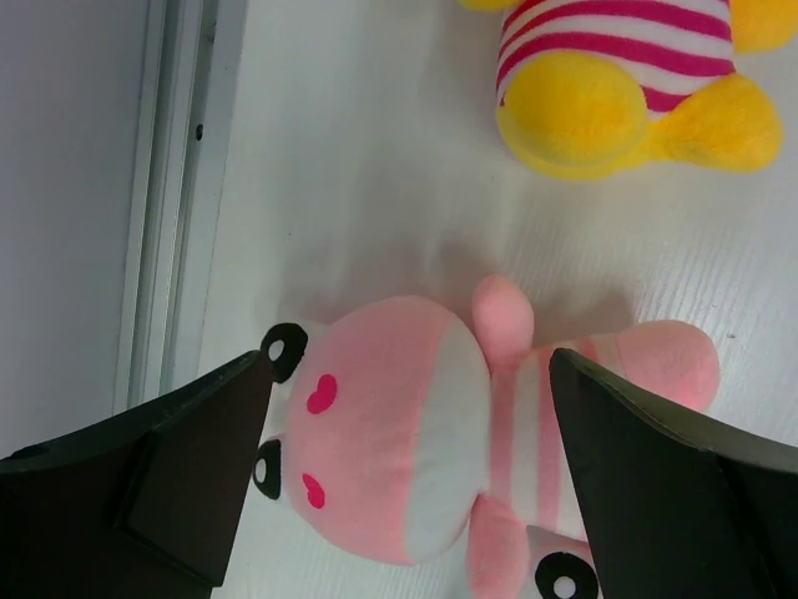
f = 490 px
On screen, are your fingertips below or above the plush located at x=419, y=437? above
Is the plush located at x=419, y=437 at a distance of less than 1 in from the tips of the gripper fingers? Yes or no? no
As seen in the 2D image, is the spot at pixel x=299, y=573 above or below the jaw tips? below
